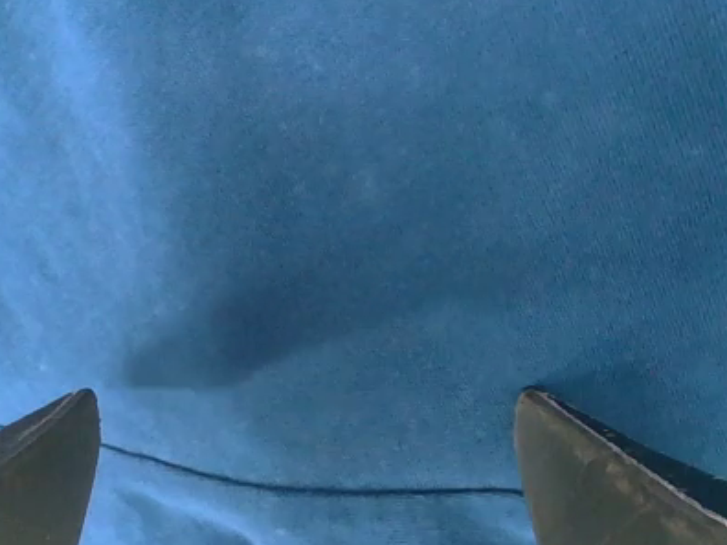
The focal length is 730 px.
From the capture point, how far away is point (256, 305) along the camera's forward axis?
14.2 cm

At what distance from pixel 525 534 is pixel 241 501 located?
0.063 meters

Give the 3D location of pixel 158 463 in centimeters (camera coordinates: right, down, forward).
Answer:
(-4.8, 4.5, 16.5)

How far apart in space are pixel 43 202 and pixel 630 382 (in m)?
0.121

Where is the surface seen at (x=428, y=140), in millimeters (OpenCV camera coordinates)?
(11, -22, 125)

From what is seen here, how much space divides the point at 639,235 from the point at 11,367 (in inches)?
5.41

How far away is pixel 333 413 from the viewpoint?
0.490ft

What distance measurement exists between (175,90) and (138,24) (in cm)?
1.2

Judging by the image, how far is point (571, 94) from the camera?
118 millimetres

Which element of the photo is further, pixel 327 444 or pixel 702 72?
pixel 327 444

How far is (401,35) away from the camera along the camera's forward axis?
11.9 cm

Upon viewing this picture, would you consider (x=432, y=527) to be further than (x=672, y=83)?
Yes

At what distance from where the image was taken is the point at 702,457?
0.139 metres

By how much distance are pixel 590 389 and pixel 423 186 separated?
1.96 inches

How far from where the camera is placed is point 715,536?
0.254 ft

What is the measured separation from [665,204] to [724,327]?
0.082ft

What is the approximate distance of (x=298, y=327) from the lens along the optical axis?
5.63 inches

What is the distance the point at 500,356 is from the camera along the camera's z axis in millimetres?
138

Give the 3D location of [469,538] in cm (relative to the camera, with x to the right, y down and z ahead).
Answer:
(2.3, 5.7, 15.3)

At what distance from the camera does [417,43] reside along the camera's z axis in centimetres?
11.9

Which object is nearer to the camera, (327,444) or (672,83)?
(672,83)
